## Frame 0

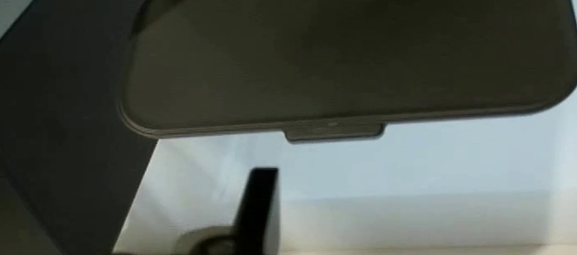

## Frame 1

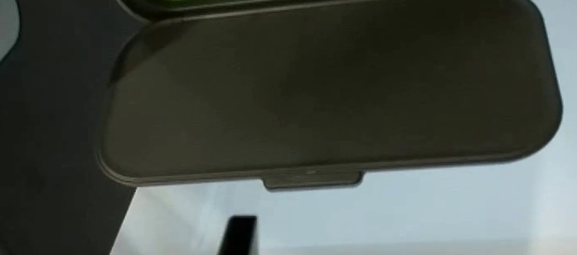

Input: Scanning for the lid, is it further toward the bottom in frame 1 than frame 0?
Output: Yes.
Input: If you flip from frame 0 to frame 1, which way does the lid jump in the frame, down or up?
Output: Down.
